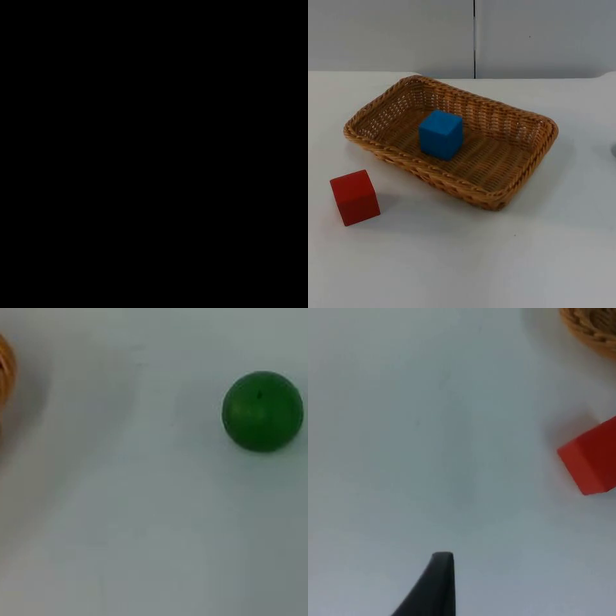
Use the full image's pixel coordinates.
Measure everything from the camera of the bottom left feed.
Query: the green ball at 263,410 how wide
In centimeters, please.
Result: Approx. 4 centimeters.
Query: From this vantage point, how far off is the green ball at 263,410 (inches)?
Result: Approx. 17 inches.
